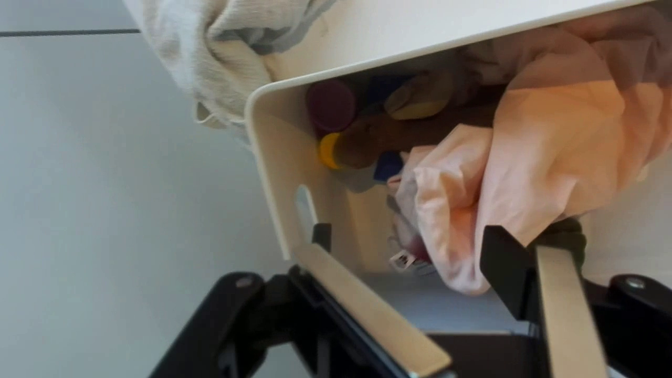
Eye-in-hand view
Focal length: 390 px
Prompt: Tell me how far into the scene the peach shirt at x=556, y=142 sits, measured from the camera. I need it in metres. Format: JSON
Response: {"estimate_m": 0.288}

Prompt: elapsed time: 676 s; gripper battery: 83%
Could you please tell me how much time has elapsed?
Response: The elapsed time is 676 s.

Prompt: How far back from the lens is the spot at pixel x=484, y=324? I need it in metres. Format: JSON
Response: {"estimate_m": 0.385}

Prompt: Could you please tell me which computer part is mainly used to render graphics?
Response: The graphics card (GPU)

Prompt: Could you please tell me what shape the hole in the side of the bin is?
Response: The hole is an elongated oval.

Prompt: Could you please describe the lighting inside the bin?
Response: Uneven, with dark shadows

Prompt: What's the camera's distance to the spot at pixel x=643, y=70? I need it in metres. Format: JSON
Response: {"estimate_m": 0.306}

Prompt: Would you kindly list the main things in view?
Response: In view are a white bin, peach fabric, a pale cloth, a bottle-like item with a yellow end, and a black gripper.

